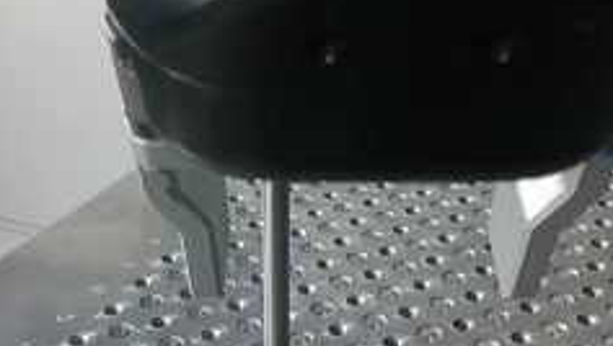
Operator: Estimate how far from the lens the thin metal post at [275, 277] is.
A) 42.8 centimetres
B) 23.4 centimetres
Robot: B) 23.4 centimetres
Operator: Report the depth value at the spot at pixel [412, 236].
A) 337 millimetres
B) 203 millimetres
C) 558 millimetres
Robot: A) 337 millimetres
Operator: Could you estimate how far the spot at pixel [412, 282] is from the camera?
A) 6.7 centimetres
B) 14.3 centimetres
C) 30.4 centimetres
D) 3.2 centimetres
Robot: C) 30.4 centimetres
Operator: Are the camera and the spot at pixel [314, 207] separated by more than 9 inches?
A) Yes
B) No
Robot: A) Yes
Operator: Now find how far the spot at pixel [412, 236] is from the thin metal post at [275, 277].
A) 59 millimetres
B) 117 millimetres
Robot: B) 117 millimetres
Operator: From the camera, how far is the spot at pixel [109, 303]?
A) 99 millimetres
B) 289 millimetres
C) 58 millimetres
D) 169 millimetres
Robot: B) 289 millimetres
